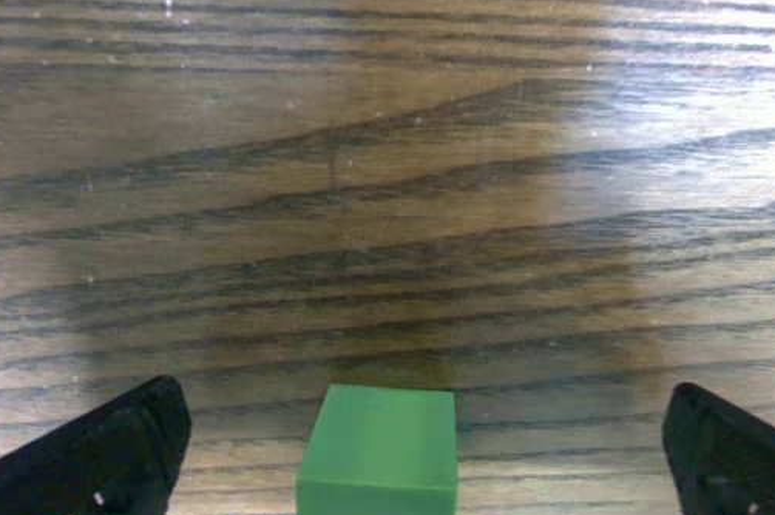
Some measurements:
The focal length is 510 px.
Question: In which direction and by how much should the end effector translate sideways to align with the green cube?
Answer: Left: 0.8 cm

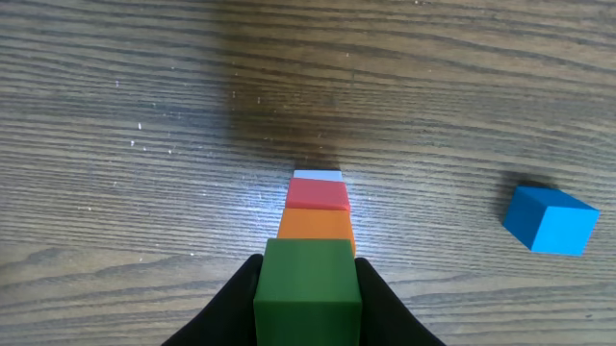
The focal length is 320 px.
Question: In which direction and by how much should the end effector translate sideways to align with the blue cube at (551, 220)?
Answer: Right: 11.8 cm

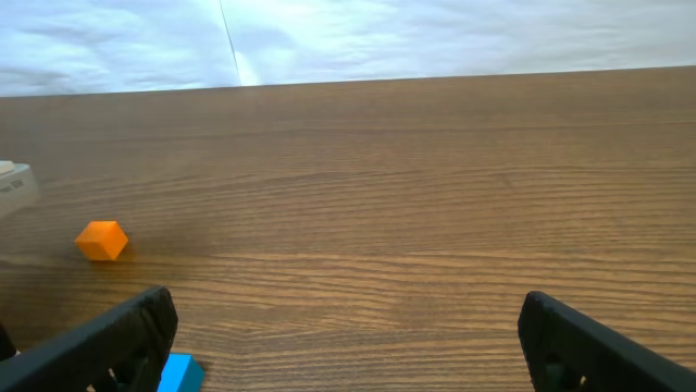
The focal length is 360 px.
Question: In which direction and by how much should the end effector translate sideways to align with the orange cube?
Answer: Left: 22.5 cm

